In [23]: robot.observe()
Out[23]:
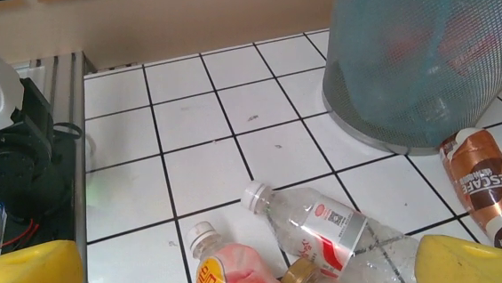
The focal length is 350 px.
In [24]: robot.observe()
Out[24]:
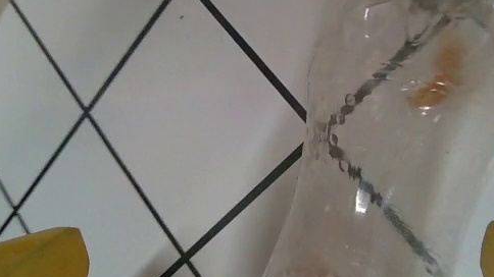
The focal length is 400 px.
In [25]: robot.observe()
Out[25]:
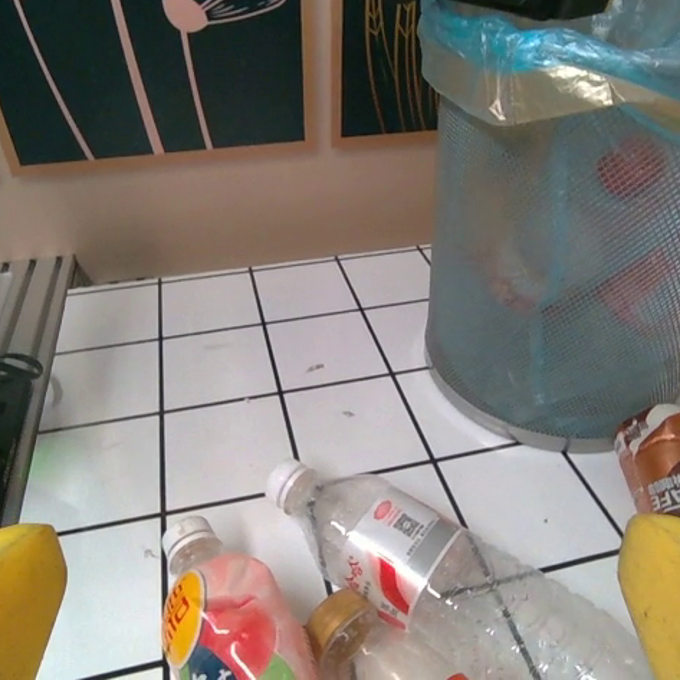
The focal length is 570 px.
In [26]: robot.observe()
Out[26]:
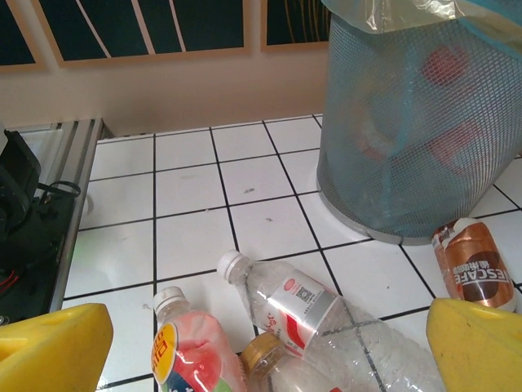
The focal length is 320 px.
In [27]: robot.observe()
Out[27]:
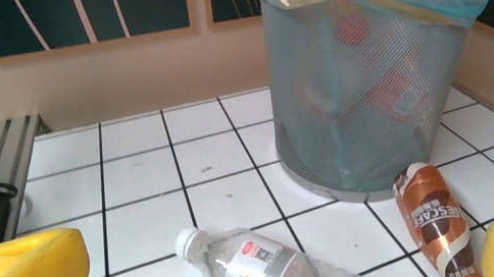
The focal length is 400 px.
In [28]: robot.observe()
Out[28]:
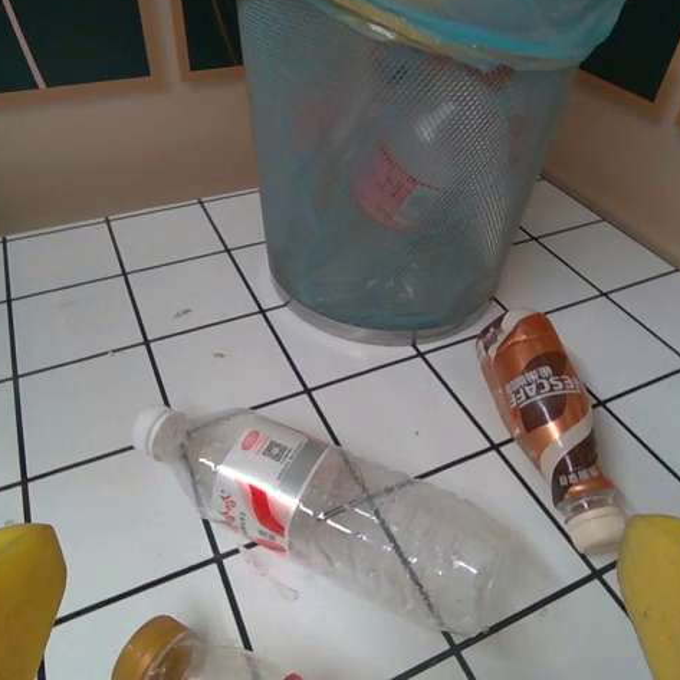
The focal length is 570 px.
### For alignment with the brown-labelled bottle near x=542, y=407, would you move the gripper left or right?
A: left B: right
B: right

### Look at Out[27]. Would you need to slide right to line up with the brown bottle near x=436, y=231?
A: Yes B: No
A: Yes

